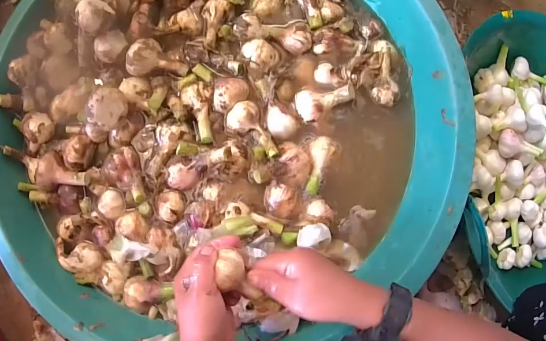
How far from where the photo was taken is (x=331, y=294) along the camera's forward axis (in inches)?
11.96

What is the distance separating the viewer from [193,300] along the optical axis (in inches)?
12.03

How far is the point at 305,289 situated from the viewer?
1.022ft

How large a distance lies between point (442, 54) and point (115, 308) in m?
0.594

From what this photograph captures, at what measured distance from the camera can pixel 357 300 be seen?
0.977 ft

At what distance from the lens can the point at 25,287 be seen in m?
0.393

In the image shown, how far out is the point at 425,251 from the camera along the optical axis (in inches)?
15.85

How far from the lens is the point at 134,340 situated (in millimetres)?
406

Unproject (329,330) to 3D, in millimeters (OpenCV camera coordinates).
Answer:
(74, 192, 399)

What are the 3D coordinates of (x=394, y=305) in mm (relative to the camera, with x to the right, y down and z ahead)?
(114, 119, 291)

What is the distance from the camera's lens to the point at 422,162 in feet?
1.618

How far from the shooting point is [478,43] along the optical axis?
50.3cm

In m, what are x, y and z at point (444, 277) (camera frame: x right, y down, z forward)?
(0.300, 0.176, 0.539)
